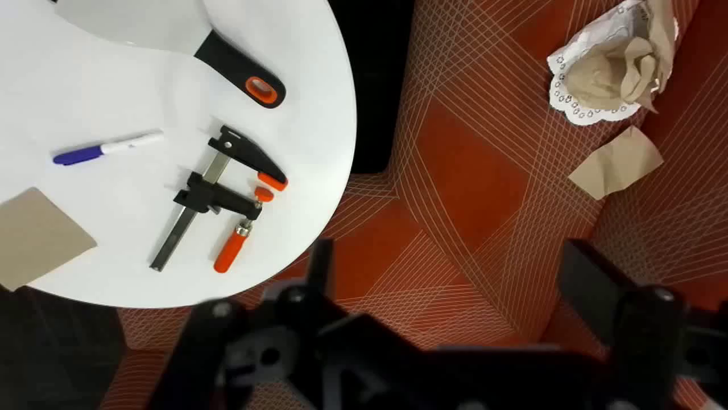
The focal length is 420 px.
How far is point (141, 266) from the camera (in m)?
0.62
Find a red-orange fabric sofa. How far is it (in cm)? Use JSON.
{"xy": [512, 200], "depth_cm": 99.0}
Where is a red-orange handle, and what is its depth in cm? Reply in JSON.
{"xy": [231, 251], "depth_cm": 60.9}
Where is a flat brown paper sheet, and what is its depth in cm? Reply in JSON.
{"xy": [42, 239], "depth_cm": 57.4}
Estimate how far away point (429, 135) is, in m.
0.91
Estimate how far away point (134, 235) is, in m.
0.59
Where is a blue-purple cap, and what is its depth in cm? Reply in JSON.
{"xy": [81, 156], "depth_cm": 51.4}
